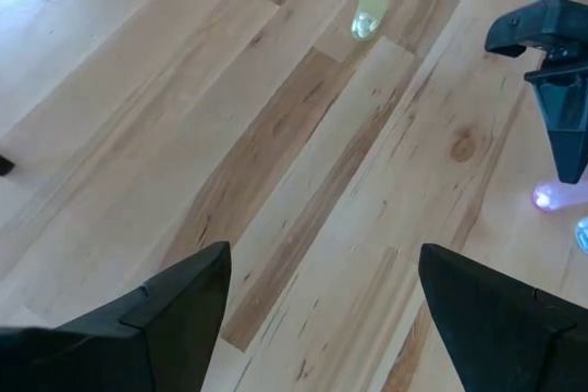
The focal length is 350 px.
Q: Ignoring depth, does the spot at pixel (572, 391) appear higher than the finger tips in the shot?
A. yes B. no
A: B.
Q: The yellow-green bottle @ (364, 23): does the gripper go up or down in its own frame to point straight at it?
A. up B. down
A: A.
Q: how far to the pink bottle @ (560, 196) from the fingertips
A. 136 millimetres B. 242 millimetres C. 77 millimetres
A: B.
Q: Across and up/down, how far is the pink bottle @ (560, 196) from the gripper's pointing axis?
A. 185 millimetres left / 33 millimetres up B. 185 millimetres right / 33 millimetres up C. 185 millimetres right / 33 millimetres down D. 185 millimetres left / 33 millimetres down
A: C.
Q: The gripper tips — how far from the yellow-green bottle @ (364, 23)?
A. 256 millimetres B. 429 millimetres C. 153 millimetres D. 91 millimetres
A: A.
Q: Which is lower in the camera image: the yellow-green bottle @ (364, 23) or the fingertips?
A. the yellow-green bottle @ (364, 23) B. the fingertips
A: B.
